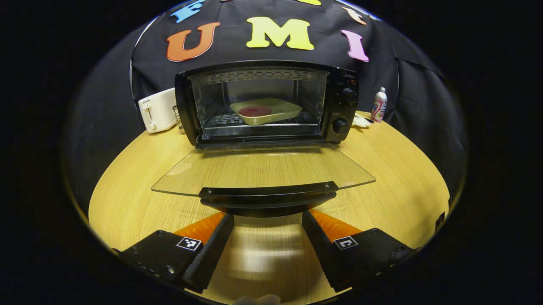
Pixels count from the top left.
### Find the distance between the electric oven located at (266, 104) and the slim can located at (379, 105). (Unit: centimetres)
About 45.8 cm

### Work out which of the black handle located at (268, 195) and the electric oven located at (266, 104) is closer to the camera.
The black handle

### How far would I have to move to get from the black handle located at (268, 195) to point (244, 224) in a straight line (centimetres)?
About 8.0 cm

### I want to know how far point (346, 65) is from the camera. (Unit: centimetres)
About 47.5 cm

### Tell me: the slim can located at (379, 105) or point (164, 156), which is nearer the camera?
Point (164, 156)

